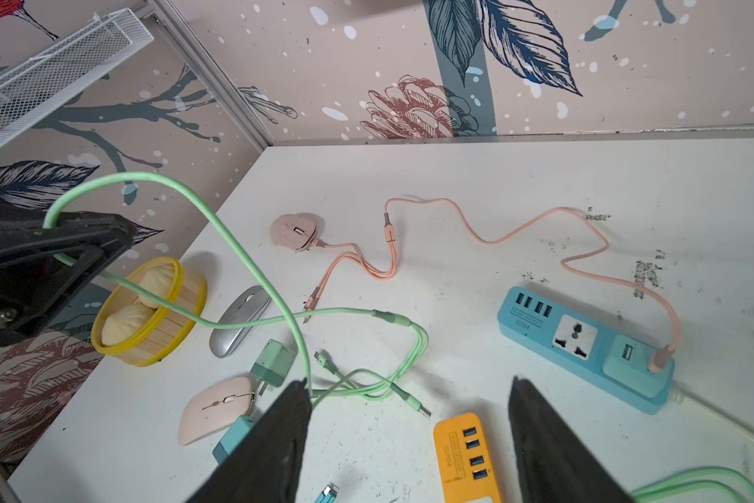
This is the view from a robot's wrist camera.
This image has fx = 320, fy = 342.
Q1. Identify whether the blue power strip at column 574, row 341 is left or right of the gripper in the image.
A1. Right.

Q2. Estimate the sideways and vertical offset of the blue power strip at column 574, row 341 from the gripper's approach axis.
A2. 165mm right, 167mm down.

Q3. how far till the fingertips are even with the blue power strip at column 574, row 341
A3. 177mm.

